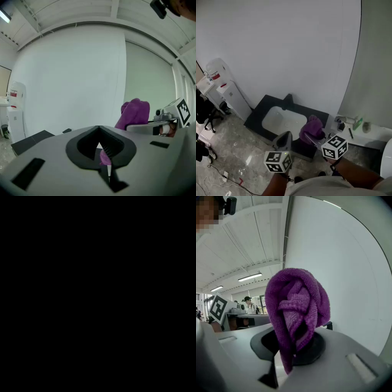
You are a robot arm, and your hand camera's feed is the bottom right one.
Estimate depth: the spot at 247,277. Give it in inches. 89.2 inches
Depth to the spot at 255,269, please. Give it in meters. 2.144 meters
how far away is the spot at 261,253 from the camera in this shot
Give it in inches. 65.1 inches
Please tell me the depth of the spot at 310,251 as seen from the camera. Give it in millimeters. 655 millimeters
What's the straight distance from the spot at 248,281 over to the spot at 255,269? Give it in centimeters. 218.2 centimeters
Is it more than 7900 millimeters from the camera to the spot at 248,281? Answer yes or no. no
